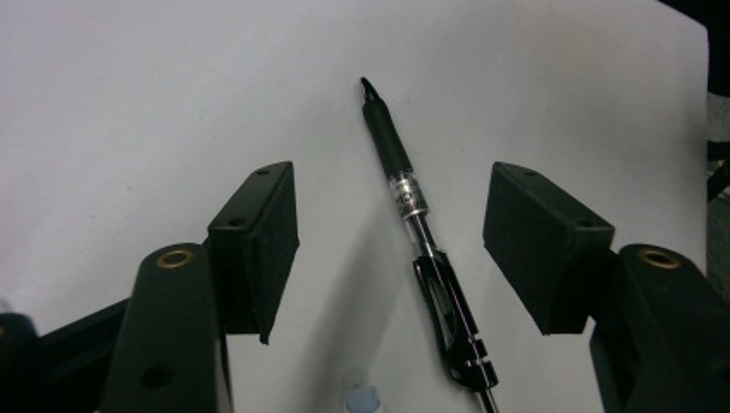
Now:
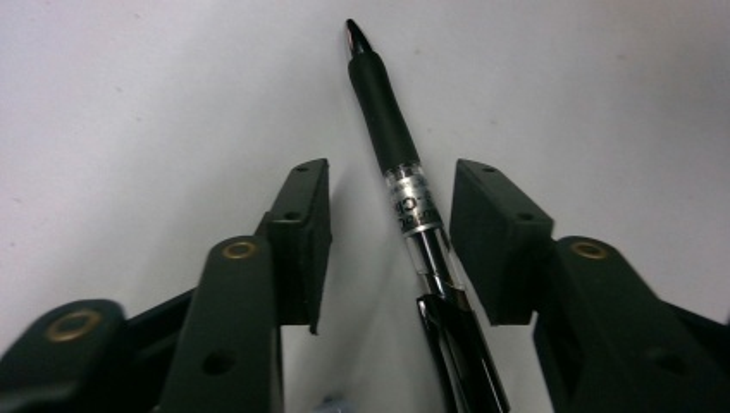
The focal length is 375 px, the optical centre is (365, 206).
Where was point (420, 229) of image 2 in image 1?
[415, 213]
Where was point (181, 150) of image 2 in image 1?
[244, 160]
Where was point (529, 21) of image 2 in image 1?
[486, 83]
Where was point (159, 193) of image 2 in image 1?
[228, 188]
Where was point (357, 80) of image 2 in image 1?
[368, 116]
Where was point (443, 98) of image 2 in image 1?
[427, 132]
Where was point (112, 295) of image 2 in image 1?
hidden
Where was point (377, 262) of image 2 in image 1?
[384, 239]
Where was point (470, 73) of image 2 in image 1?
[446, 115]
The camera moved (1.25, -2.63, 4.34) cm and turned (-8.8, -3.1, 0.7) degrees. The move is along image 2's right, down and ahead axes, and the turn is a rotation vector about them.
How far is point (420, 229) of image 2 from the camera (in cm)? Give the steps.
Match in image 1: (415, 213)
Lens distortion: small
Corrected for the turn = (415, 213) rotated by (8.8, 3.1, -0.7) degrees = (436, 154)
Shift in y = 154 - 229 = -75 px
Pixels from centre = 154 - 206 = -52 px
Depth = (focal length * move down - pixels from centre * move ahead) / shift = (375 * (-2.63) - (-52) * 4.34) / (-75) = (-986.25 - (-225.68)) / (-75) = -760.57 / (-75) = 10.1 cm
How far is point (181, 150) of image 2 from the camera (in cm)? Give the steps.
Match in image 1: (244, 160)
Lens distortion: small
Corrected for the turn = (244, 160) rotated by (8.8, 3.1, -0.7) degrees = (262, 103)
Shift in x = 262 - 181 = 81 px
Pixels from centre = 262 - 365 = -103 px
Depth = (focal length * move right - pixels from centre * move ahead) / shift = (375 * 1.25 - (-103) * 4.34) / 81 = (468.75 - (-447.02)) / 81 = 915.77 / 81 = 11.3 cm
